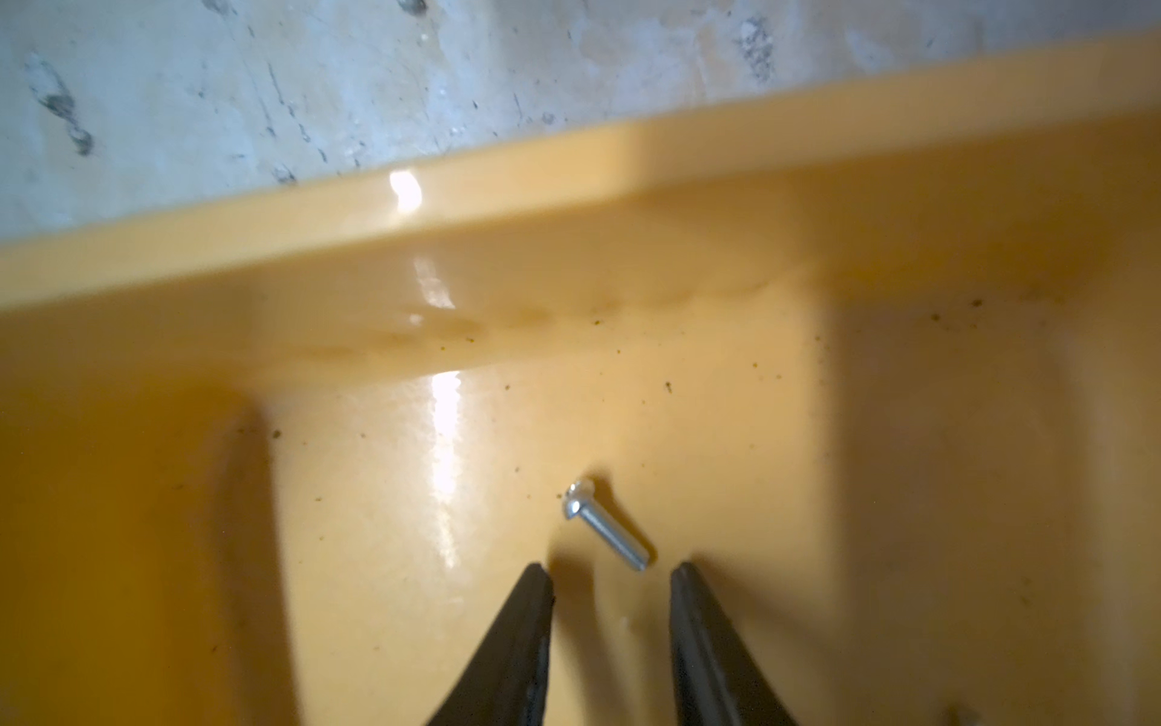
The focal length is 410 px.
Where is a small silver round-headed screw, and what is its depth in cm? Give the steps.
Pixel: (606, 532)
Edge pixels: (569, 487), (634, 569)
Size in the image = √((634 − 569)² + (569 − 487)²) = 105 px
Physical size ≈ 2.4 cm
Depth = focal length × physical size ÷ size in the image = 410 × 2.4 ÷ 105 = 9.4 cm
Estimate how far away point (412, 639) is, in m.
0.104
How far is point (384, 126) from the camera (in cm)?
10.0
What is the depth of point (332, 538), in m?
0.103
